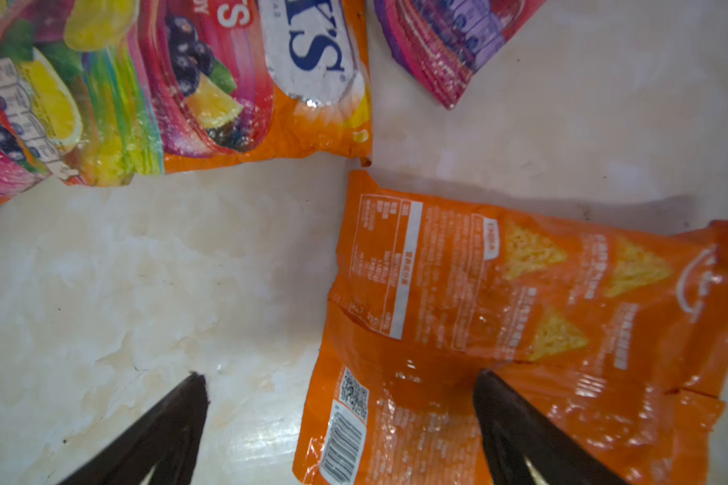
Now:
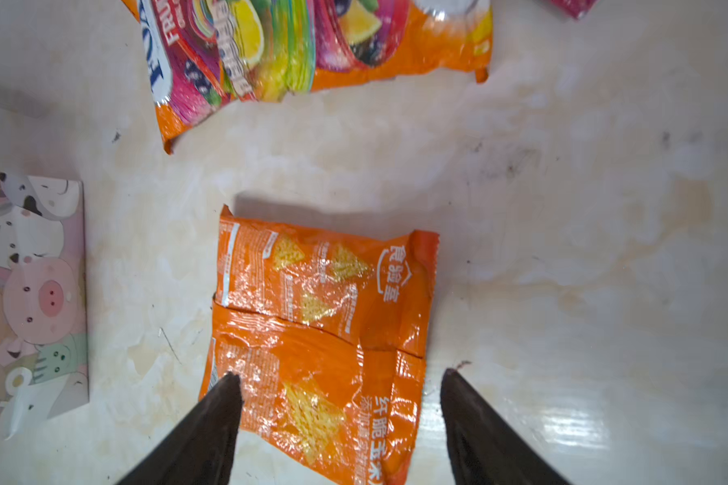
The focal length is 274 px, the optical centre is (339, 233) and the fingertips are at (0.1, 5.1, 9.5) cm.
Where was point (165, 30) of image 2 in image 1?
out of view
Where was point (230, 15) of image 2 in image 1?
[21, 80]
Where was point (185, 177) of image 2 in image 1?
[9, 264]
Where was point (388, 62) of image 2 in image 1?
[259, 147]
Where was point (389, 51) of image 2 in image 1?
[257, 137]
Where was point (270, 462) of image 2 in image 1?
out of view
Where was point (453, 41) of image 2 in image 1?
[329, 127]
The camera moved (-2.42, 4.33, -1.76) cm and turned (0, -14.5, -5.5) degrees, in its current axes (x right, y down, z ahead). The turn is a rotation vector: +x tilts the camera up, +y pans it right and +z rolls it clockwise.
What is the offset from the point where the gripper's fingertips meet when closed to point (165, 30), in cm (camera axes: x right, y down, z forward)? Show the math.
In image 1: out of view, so can't triangulate
Estimated depth ≈ 19.1 cm
Right of the camera ≈ -12.2 cm
Down from the camera ≈ -13.2 cm
From the fingertips = (right, down, depth) - fingertips = (-12.2, -13.2, 19.1) - (0.1, 5.1, 9.5) = (-12.3, -18.3, 9.6) cm
Would closing now pinch that exact spot? no
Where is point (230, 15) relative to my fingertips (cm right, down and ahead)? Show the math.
In image 1: (21, 80)
Lens distortion: small, but non-square pixels can throw off triangulation
Estimated depth ≈ 13.8 cm
Right of the camera ≈ -5.5 cm
Down from the camera ≈ -10.3 cm
From the fingertips = (right, down, depth) - fingertips = (-5.5, -10.3, 13.8) - (0.1, 5.1, 9.5) = (-5.6, -15.4, 4.3) cm
Would closing now pinch that exact spot? no
